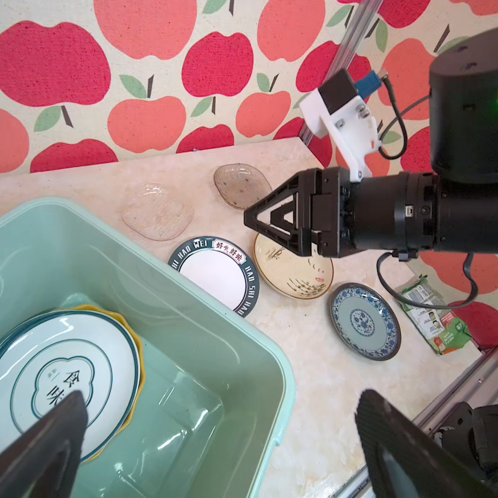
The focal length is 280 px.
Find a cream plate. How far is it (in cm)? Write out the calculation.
Pixel: (302, 277)
Edges: (255, 260), (331, 282)
Apparent size = √((331 - 255)² + (282 - 260)²) = 79 px
Actual size ≈ 16.7 cm
Distance from the camera = focal length × actual size / apparent size = 280 × 16.7 / 79 = 59.2 cm
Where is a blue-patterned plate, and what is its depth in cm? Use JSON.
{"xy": [363, 317], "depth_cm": 57.7}
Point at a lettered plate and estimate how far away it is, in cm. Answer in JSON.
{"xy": [69, 350], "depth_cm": 39.1}
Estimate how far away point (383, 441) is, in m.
0.080
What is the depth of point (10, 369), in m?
0.357
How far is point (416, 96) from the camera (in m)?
0.653
